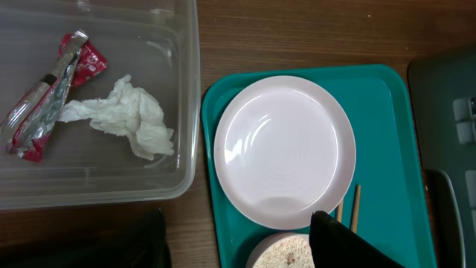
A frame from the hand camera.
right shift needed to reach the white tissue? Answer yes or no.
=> no
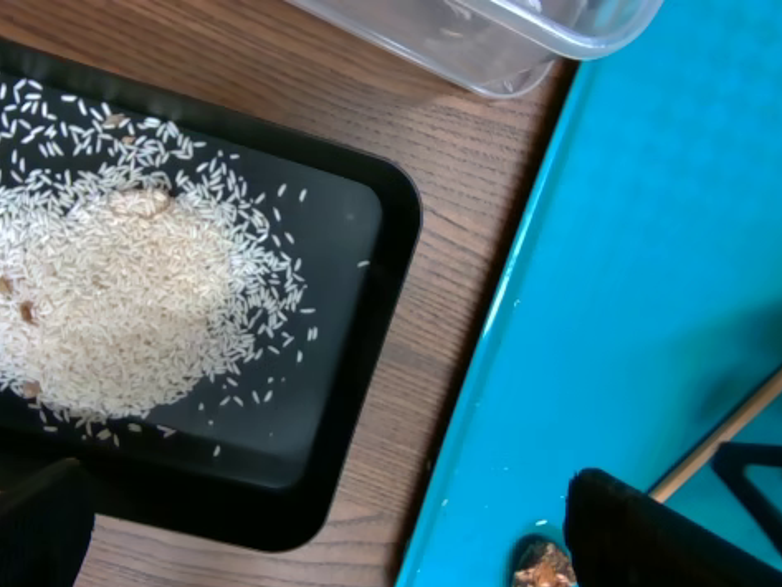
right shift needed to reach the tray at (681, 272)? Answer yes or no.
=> yes
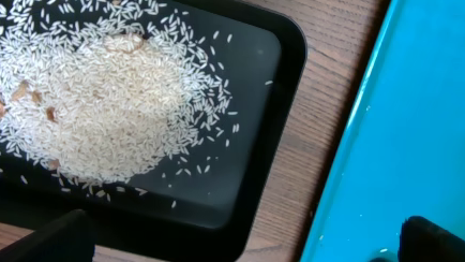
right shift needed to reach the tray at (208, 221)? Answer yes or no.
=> no
